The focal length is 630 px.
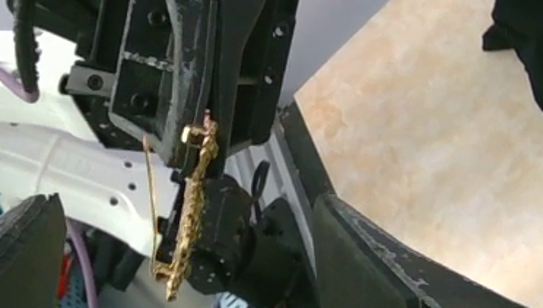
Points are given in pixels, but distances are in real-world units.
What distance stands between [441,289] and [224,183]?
17.77 inches

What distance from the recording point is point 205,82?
166 mm

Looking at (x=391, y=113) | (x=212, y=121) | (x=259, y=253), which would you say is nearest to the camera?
(x=212, y=121)

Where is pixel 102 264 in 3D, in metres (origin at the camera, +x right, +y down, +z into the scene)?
(-0.219, 0.143, 0.804)

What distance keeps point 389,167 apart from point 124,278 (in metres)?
0.386

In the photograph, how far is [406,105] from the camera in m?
0.619

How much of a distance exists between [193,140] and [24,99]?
27.5 centimetres

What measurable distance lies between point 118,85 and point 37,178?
301mm

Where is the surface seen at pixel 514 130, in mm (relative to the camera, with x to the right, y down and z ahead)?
(186, -19, 512)

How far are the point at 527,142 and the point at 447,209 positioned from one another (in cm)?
7.9

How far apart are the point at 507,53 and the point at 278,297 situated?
0.952ft

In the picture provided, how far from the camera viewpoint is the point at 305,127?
731 mm

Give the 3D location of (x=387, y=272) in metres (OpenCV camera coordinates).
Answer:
(0.017, 0.018, 0.099)

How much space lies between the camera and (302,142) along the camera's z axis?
0.719 meters

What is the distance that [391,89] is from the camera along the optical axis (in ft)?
2.129

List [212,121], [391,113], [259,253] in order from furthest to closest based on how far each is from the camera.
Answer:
[391,113] > [259,253] > [212,121]

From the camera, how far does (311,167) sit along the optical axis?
0.681m

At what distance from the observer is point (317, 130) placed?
0.707 m

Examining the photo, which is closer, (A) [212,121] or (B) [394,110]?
(A) [212,121]

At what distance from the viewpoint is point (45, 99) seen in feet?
1.238

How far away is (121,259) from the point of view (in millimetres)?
805

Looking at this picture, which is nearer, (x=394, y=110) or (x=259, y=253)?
(x=259, y=253)
